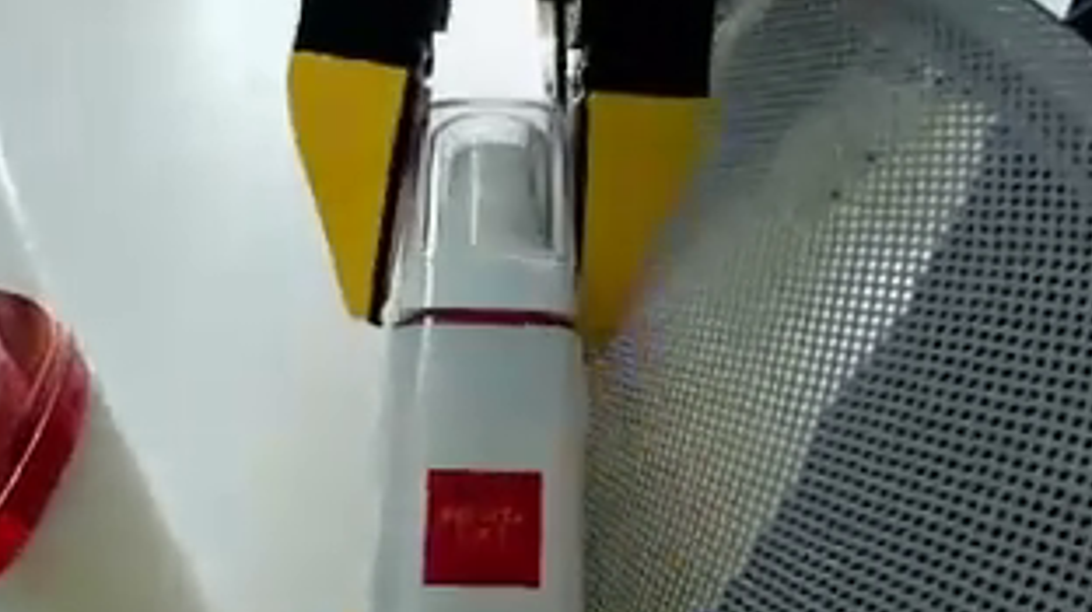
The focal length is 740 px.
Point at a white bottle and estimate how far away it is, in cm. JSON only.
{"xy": [477, 564], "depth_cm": 9.1}
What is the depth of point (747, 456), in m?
0.194
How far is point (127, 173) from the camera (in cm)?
31.5
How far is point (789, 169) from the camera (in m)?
0.211
